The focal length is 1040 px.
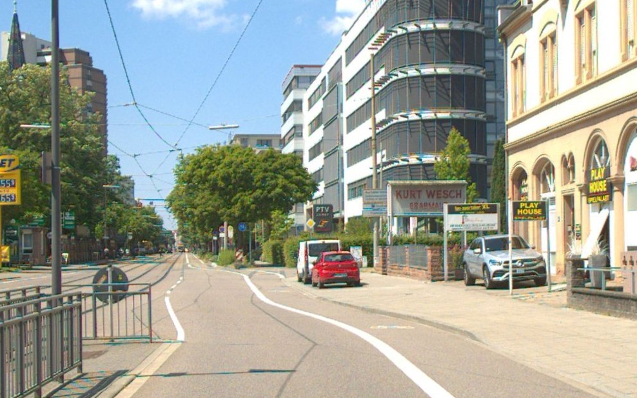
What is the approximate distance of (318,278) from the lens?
43.3 metres

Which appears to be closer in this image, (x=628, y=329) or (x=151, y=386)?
(x=151, y=386)

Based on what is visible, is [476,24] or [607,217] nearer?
[607,217]

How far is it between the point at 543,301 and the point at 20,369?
1770 cm

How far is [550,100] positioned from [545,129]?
3.32 feet

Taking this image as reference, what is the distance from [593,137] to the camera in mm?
30713

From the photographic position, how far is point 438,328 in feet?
68.8

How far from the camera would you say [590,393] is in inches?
434

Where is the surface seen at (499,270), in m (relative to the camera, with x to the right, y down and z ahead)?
(5.61, 2.12, 32.26)

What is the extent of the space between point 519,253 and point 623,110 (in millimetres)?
6149

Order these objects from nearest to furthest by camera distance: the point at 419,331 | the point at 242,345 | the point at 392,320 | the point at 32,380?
1. the point at 32,380
2. the point at 242,345
3. the point at 419,331
4. the point at 392,320

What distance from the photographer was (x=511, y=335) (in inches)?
704

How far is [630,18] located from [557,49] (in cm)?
608

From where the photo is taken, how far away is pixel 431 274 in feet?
134

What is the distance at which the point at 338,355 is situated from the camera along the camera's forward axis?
1508 cm

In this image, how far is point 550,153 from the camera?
34945 millimetres

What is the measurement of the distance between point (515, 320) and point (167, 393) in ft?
36.1

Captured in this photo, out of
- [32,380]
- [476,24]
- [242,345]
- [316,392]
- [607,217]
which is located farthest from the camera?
[476,24]

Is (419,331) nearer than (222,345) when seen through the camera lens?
No

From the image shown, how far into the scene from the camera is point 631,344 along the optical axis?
15349 mm

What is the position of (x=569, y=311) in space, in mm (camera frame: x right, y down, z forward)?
(5234, 2248, 21630)

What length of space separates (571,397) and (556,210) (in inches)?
951

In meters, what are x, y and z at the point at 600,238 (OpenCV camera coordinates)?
(8.33, 1.13, 30.73)
